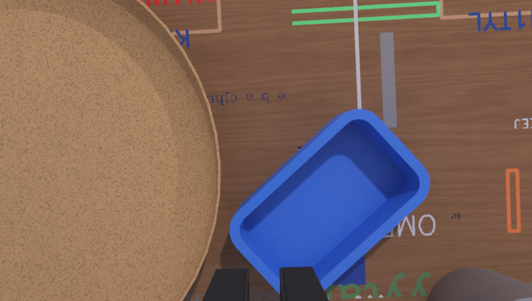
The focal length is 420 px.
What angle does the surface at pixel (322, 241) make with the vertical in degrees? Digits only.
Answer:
90
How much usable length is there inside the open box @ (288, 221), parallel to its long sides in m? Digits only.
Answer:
0.09
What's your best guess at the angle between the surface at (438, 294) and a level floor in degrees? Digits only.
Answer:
81
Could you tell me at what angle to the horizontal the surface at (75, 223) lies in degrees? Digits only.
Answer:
0
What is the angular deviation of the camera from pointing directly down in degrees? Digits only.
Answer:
3
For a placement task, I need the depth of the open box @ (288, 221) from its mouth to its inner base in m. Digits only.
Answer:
0.03
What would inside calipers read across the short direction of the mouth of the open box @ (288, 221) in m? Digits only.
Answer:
0.05
